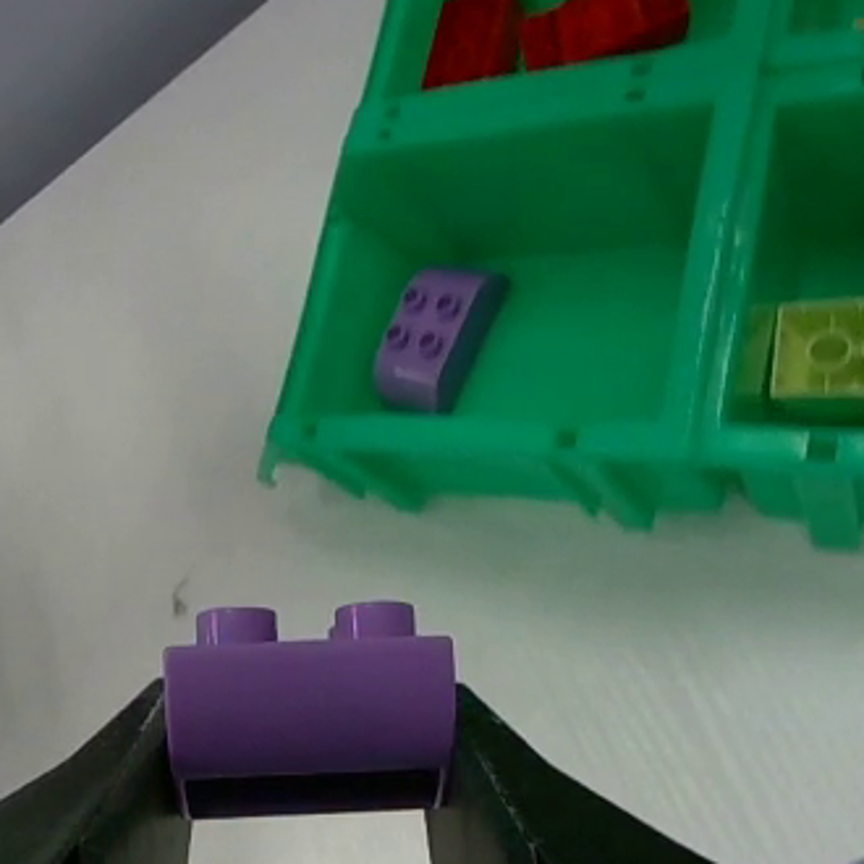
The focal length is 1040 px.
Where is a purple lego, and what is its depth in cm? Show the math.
Position in the image: (344, 721)
Edge pixels: (166, 715), (453, 704)
Size in pixels = √((453 − 166)² + (715 − 704)²) = 287 px
Real size ≈ 3.5 cm
Depth = focal length × real size ÷ size in pixels = 1040 × 3.5 ÷ 287 = 12.7 cm
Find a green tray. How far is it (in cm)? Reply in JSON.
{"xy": [792, 155], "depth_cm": 30.4}
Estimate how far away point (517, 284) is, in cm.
40.2
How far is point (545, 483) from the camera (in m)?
0.35
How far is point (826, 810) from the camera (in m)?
0.30
